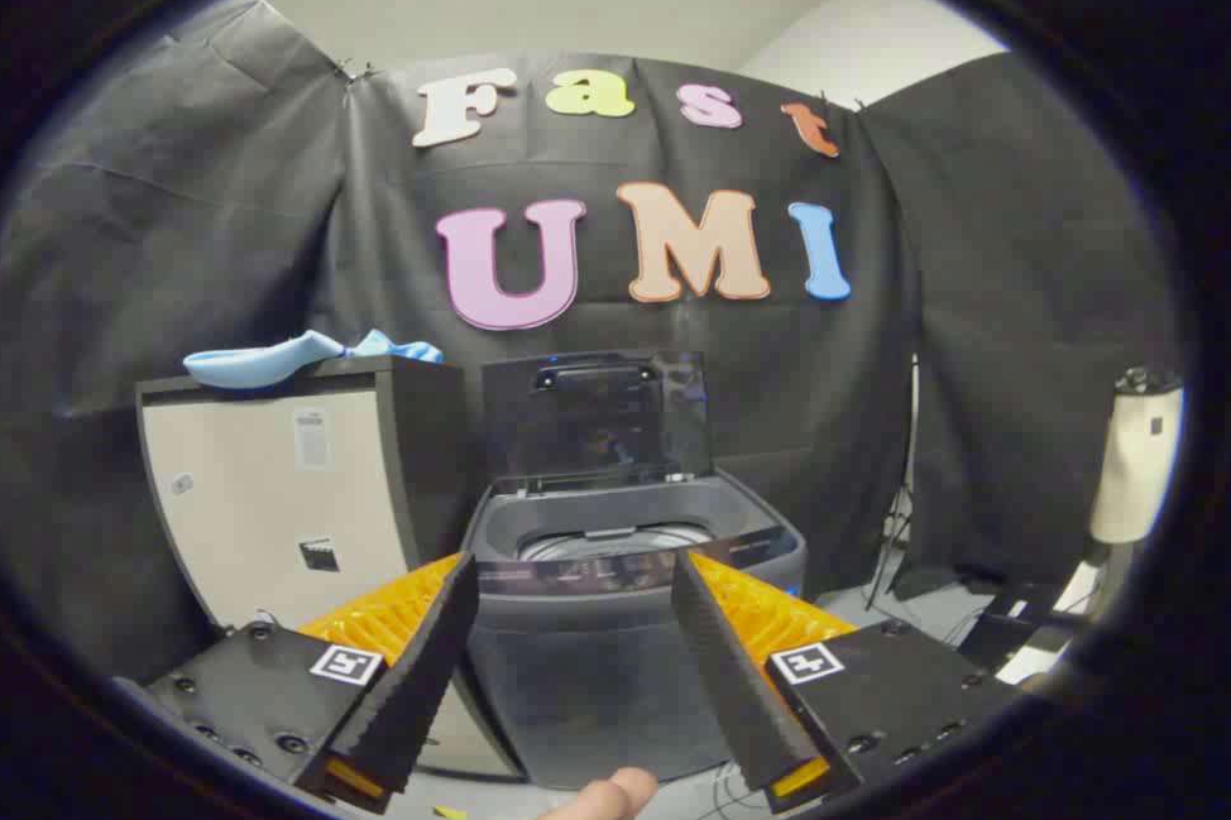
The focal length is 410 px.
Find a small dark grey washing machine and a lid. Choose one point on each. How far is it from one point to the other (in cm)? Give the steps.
Small dark grey washing machine: pixel (608, 497), depth ≈ 60.2 cm
Lid: pixel (597, 415), depth ≈ 61.9 cm
Offset in the image plane ≈ 14.2 cm
Depth offset = 61.9 - 60.2 = 1.7 cm
Total distance = sqrt(offset in the image plane^2 + depth offset^2) = sqrt(14.2^2 + 1.7^2) = 14.3 cm
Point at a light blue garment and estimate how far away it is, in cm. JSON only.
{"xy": [259, 367], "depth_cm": 26.0}
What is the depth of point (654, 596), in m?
0.313
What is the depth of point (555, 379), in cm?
61.3
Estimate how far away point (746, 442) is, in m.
0.846
